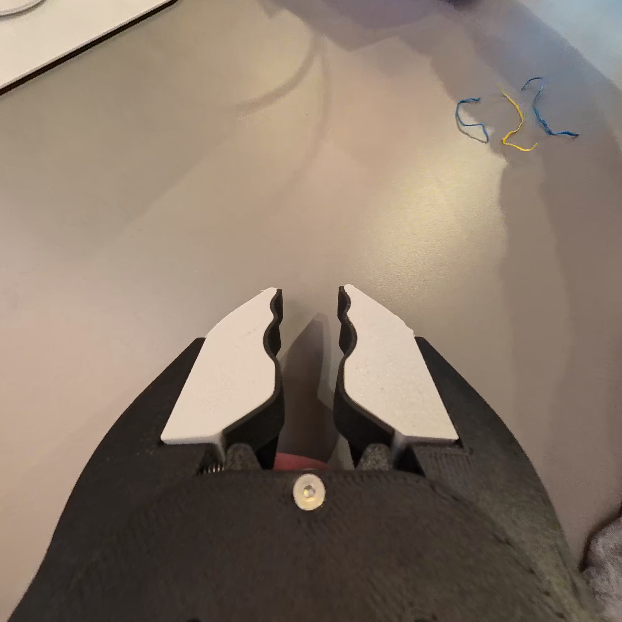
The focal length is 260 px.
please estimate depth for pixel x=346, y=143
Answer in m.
Approximately 0.191 metres.
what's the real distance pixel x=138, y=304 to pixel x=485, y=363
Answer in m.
Best guess: 0.207 metres.
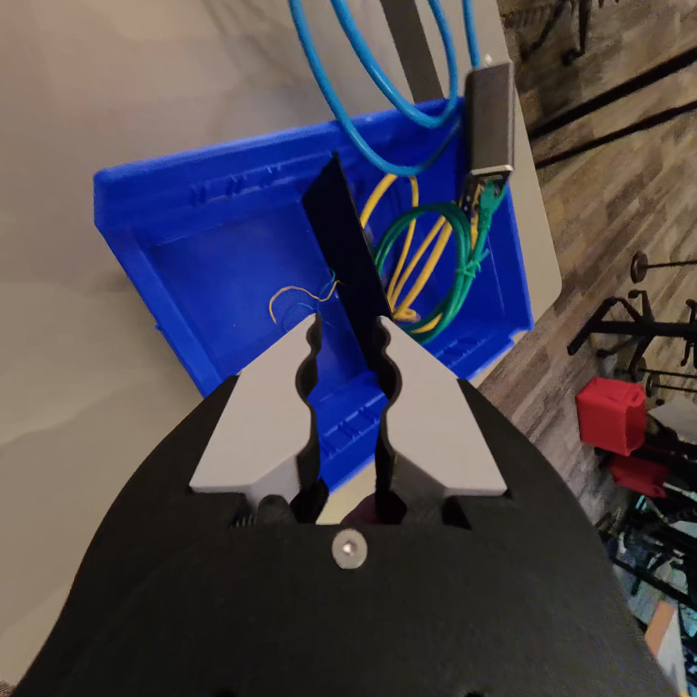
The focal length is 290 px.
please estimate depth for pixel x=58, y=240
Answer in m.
Approximately 0.195 metres.
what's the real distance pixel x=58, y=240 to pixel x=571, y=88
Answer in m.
Best guess: 2.424 metres.
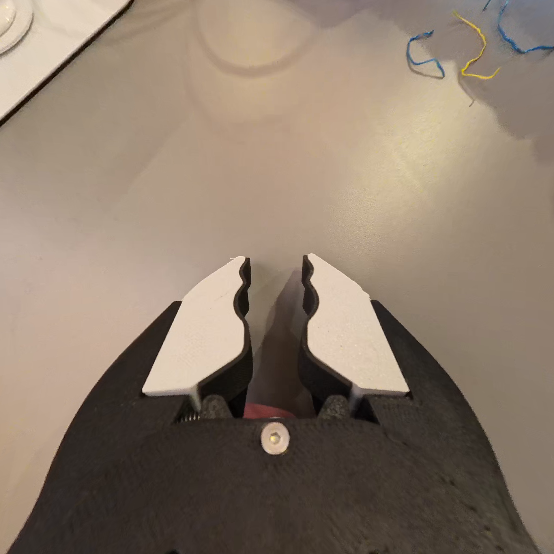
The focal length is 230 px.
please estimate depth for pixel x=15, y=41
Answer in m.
Approximately 0.190 metres.
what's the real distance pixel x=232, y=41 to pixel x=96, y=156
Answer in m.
Best guess: 0.144 metres.
